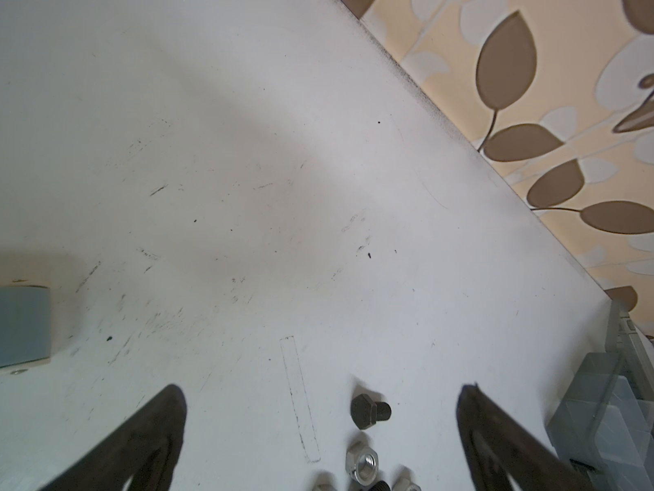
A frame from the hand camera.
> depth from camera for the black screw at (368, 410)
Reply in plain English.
Roughly 22.3 centimetres from the viewpoint.
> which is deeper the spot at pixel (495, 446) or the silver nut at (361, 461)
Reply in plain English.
That would be the silver nut at (361, 461).
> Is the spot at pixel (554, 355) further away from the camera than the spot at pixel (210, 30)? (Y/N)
Y
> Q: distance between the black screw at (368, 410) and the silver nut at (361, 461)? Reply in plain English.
Approximately 3.7 centimetres.
